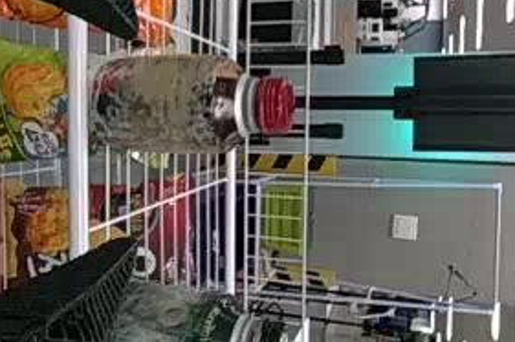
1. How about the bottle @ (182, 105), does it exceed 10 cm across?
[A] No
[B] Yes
A
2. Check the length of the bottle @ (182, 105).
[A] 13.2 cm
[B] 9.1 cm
A
